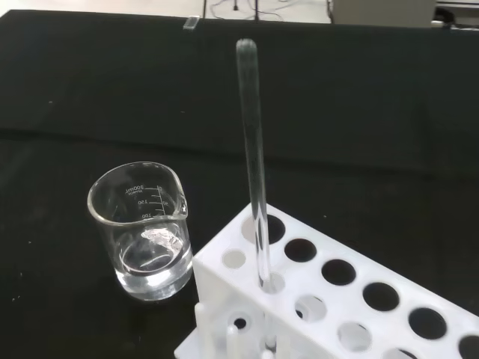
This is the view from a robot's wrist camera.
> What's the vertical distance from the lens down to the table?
33.2 centimetres
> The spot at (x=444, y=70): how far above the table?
0.0 centimetres
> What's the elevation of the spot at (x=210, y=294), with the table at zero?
5.1 centimetres
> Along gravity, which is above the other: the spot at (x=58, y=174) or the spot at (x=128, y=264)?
The spot at (x=128, y=264)
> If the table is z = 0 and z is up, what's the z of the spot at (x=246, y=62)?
24.3 centimetres
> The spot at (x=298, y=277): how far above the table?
8.9 centimetres
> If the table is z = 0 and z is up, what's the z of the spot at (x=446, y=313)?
9.0 centimetres
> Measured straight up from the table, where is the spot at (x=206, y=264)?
8.8 centimetres
